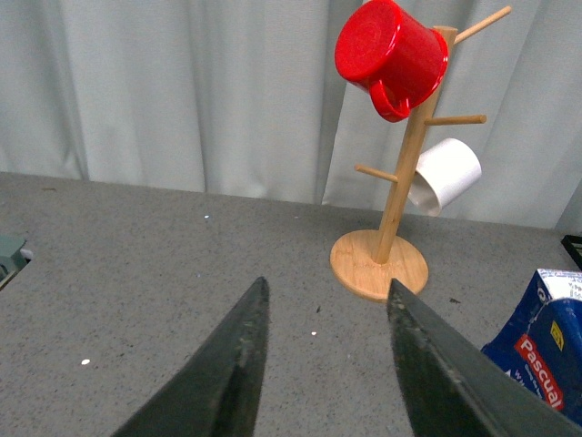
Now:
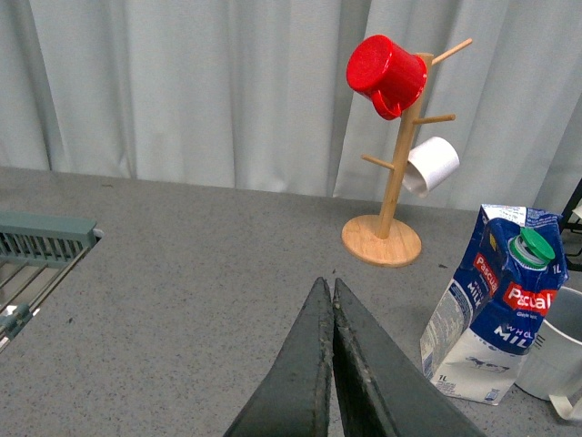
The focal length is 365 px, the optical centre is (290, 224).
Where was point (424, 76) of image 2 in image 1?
[444, 59]
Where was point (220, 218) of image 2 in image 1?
[182, 233]
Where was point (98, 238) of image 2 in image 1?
[28, 260]
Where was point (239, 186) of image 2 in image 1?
[210, 190]
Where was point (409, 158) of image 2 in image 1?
[417, 168]
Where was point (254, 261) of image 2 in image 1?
[218, 296]
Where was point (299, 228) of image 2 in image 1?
[279, 248]
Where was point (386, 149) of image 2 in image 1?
[388, 149]
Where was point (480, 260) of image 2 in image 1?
[527, 345]
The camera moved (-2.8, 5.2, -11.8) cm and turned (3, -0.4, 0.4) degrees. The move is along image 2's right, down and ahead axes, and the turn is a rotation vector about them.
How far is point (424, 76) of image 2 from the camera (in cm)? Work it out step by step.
Same point in image 1: (444, 59)
Lens distortion: small
Without the rotation = (444, 59) rotated by (-3, 0.4, -0.4) degrees = (443, 80)
Shift in x = 443 - 424 = 19 px
Pixels from centre = 443 - 290 = 153 px
Depth = (focal length × move right - pixels from centre × move ahead) / shift = (365 × (-2.8) - 153 × (-11.8)) / 19 = (-1022 - (-1805.4)) / 19 = 783.4 / 19 = 41.2 cm
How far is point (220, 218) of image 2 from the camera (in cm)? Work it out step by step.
Same point in image 1: (182, 233)
Lens distortion: small
Without the rotation = (182, 233) rotated by (-3, 0.4, -0.4) degrees = (185, 253)
Shift in x = 185 - 220 = -35 px
Pixels from centre = 185 - 290 = -105 px
Depth = (focal length × move right - pixels from centre × move ahead) / shift = (365 × (-2.8) - (-105) × (-11.8)) / (-35) = (-1022 - 1239) / (-35) = -2261 / (-35) = 64.6 cm
